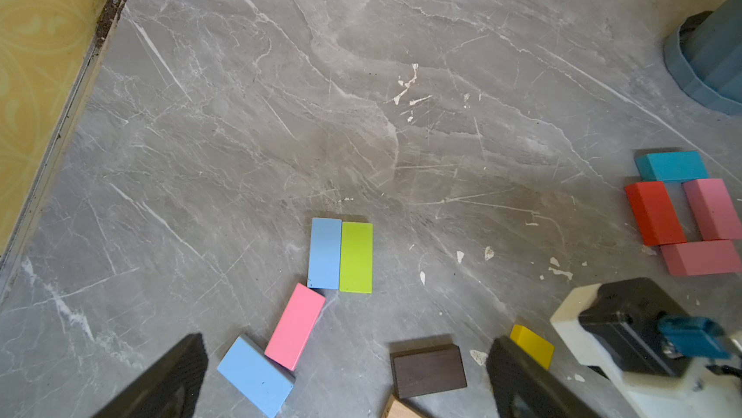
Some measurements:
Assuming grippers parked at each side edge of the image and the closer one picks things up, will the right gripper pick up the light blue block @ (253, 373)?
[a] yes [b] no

b

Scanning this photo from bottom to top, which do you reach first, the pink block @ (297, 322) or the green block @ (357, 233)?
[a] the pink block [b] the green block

a

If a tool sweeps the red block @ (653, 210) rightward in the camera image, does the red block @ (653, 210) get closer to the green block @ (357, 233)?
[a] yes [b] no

b

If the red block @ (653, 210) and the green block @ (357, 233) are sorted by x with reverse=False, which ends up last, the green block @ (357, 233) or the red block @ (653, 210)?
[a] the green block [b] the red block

b

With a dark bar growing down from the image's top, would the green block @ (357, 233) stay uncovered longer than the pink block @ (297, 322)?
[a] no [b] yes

a

